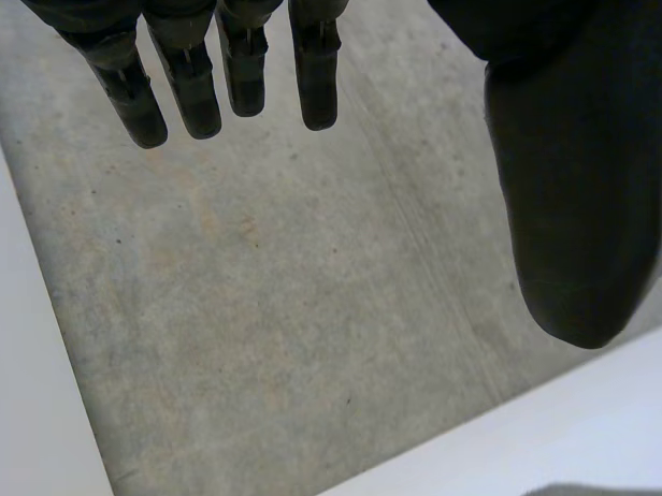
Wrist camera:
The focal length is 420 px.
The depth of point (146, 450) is 61.1 centimetres.
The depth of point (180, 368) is 63.1 centimetres.
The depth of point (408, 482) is 52.1 centimetres.
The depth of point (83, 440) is 57.4 centimetres.
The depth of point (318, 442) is 61.9 centimetres.
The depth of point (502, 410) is 61.3 centimetres.
